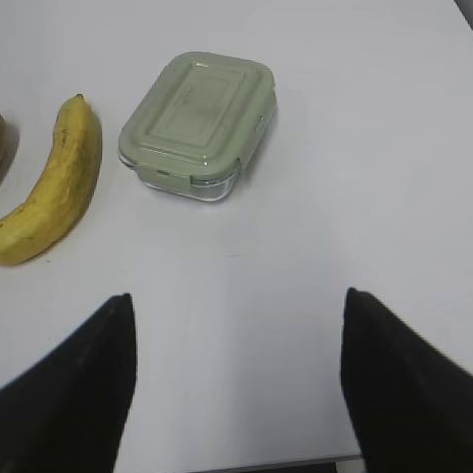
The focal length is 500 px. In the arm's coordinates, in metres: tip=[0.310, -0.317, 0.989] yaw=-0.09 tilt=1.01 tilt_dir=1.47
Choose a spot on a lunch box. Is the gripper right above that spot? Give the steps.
Lunch box: at (201, 122)
Where the gripper would land: (223, 466)
Error right in the picture ~ -0.019 m
Error up in the picture ~ 0.243 m
Picture right, in the arm's axes = (cos(yaw), sin(yaw)) = (cos(-0.09), sin(-0.09)) = (0.996, -0.090)
Picture up, in the arm's axes = (-sin(yaw), cos(yaw)) = (0.090, 0.996)
Move = error right * picture right + error up * picture up = -0.019 * (0.996, -0.090) + 0.243 * (0.090, 0.996) = (0.003, 0.244) m
New position = tip + move = (0.310, -0.317) + (0.003, 0.244) = (0.313, -0.073) m
Length of the move = sqrt(0.003**2 + 0.244**2) = 0.244 m
Lined up (within 0.02 m)? 0.244 >= 0.02, so no
